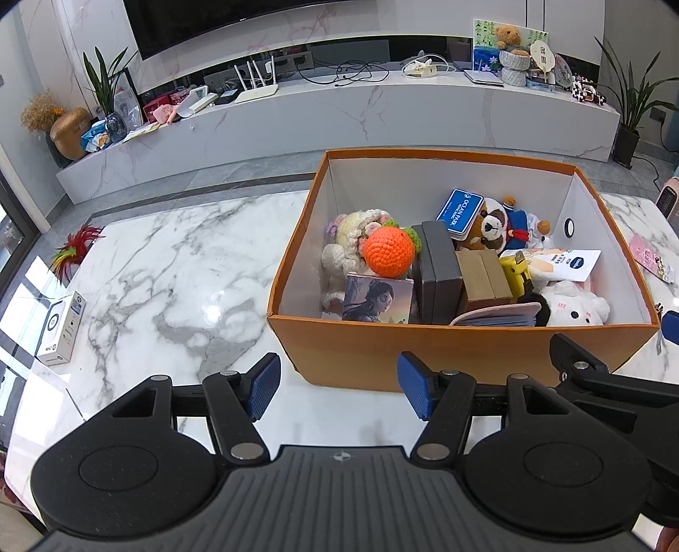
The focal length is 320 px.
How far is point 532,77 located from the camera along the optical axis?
3.345 feet

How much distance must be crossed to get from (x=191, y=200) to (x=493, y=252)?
1.36 meters

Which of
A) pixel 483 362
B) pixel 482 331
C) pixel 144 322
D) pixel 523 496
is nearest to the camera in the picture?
pixel 523 496

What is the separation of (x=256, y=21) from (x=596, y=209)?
1549mm

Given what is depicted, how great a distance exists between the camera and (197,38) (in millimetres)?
1101

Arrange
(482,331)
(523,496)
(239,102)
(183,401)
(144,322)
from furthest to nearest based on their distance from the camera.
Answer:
(239,102) > (144,322) > (482,331) > (183,401) > (523,496)

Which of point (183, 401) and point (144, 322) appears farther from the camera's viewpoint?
point (144, 322)

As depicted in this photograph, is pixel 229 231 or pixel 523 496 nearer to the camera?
pixel 523 496

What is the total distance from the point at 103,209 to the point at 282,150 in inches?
46.78

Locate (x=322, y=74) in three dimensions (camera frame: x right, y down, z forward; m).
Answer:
(-0.088, -0.987, 1.257)

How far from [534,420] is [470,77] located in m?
1.50

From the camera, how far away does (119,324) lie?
0.36 meters

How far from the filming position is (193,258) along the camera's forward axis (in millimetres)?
420

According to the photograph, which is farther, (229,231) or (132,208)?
(132,208)

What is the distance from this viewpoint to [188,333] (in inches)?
13.31

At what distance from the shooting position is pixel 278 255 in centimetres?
39.6

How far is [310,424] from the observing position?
0.851 ft

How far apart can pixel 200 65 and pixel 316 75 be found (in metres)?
0.63

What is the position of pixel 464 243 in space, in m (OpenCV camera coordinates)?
(0.133, -0.043, 0.322)

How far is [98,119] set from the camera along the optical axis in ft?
4.48

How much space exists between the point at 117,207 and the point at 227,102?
0.88 meters

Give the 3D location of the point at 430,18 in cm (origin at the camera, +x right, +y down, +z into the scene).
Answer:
(40.3, -118.6, 100.5)

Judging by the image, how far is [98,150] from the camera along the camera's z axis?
1.37 metres
